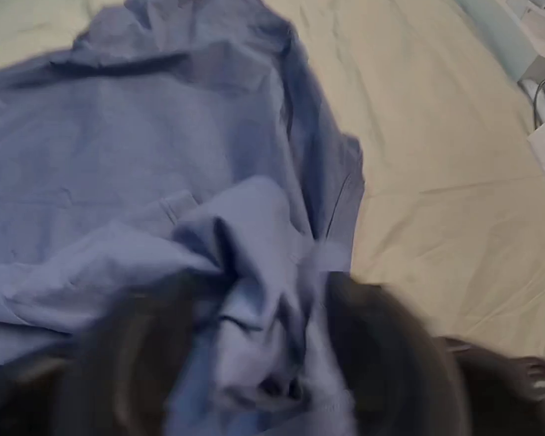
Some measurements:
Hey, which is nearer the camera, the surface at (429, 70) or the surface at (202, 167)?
The surface at (202, 167).
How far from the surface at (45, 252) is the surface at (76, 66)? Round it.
About 16 cm.
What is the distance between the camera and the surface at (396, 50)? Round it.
About 25 cm.
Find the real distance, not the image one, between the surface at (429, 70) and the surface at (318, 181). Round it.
About 20 cm.
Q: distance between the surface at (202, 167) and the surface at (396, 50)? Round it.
About 24 cm.
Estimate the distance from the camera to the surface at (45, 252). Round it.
About 15 cm.
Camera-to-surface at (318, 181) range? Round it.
About 17 cm.
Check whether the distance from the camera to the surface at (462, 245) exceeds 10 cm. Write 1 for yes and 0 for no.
1
